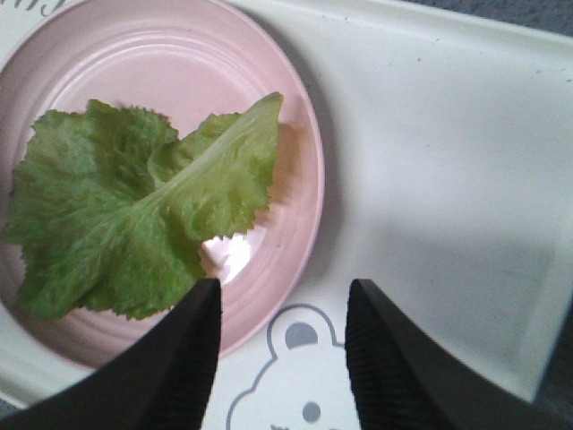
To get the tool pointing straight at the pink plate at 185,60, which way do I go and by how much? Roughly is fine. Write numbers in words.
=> Left five centimetres, up six centimetres.
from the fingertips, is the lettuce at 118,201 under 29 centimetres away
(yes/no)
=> Yes.
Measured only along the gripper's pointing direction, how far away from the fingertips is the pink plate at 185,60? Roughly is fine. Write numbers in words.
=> Sixteen centimetres.
